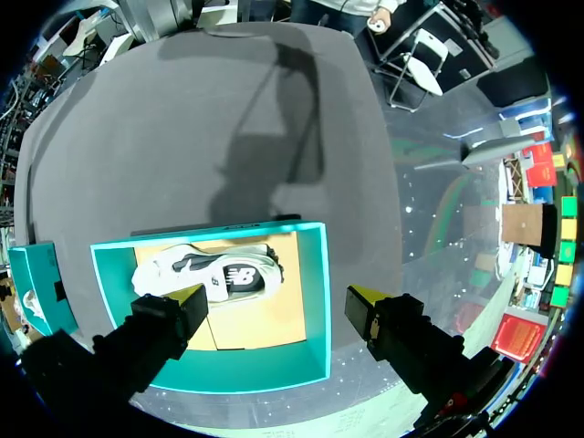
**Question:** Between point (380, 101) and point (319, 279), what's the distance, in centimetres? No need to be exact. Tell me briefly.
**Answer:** Close to 169cm.

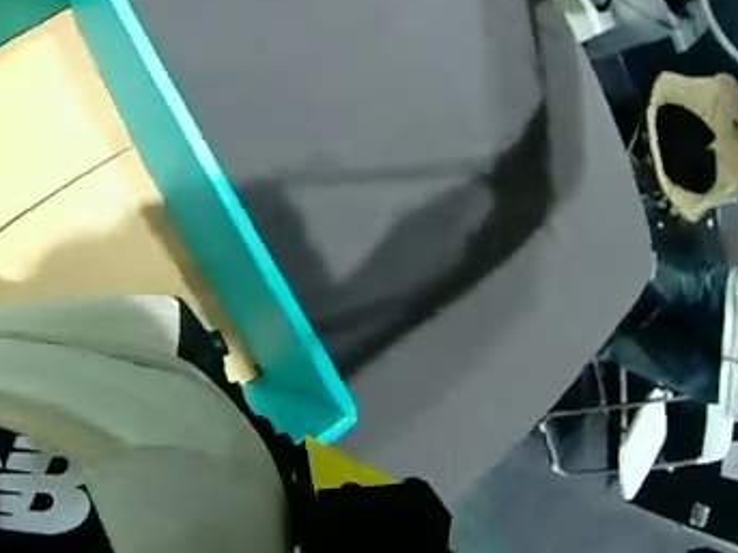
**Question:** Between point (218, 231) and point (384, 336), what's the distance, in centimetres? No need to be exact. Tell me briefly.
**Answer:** Close to 22cm.

